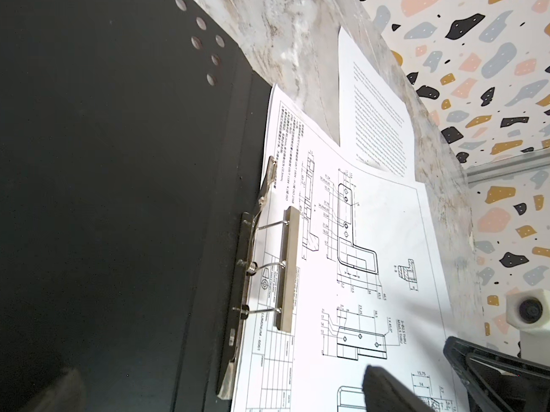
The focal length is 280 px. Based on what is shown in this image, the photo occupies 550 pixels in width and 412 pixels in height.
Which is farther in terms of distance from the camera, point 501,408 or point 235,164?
point 501,408

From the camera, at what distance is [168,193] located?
0.439 feet

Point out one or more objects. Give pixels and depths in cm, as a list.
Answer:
- drawing sheet (371, 267): 29.7 cm
- open black folder (45, 180): 9.3 cm

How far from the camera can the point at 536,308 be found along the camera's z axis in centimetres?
27.8

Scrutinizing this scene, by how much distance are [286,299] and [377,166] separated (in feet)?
0.83

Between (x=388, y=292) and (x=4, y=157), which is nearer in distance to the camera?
(x=4, y=157)

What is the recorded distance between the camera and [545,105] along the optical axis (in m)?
0.63

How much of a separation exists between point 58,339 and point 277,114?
19.2cm

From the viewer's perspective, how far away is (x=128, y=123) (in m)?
0.12

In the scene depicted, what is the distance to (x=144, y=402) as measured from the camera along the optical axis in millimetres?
105

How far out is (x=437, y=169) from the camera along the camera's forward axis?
573 millimetres

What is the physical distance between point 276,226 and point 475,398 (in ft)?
0.60

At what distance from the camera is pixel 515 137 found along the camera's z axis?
2.312 ft

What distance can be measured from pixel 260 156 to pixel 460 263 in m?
0.53

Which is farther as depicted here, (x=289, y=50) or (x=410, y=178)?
(x=410, y=178)

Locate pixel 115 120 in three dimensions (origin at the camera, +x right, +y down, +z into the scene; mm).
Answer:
(-73, -36, 119)

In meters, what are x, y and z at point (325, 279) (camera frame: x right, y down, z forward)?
(0.038, 0.056, 0.231)

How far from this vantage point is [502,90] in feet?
1.97
